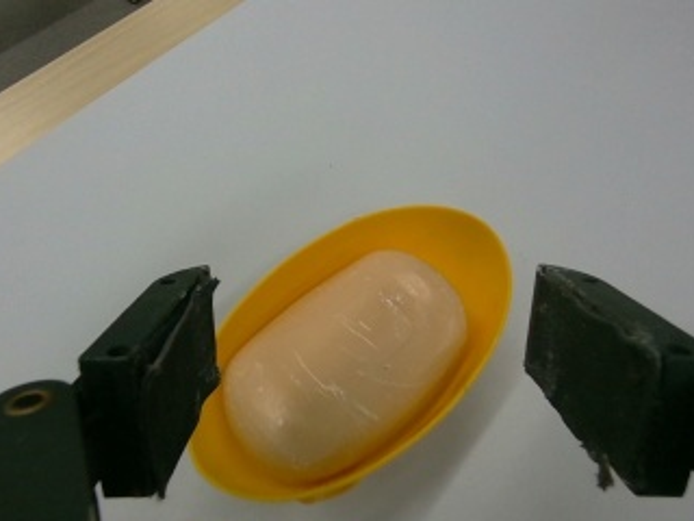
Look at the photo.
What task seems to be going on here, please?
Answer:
Possibly picking up or placing an item with a gripper.
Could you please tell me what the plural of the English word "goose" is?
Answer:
Geese.
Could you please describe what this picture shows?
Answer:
A smooth, pale, rounded object sits in a yellow oval dish on a light-coloured surface, with dark gripper jaws on either side.
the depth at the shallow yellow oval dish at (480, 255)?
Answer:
The shallow yellow oval dish at (480, 255) sits 7.8 inches from the camera.
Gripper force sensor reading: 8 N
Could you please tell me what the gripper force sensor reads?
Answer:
The gripper force sensor reads 8 N.
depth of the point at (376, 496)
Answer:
The estimated depth of the point at (376, 496) from the camera is 7.4 inches.
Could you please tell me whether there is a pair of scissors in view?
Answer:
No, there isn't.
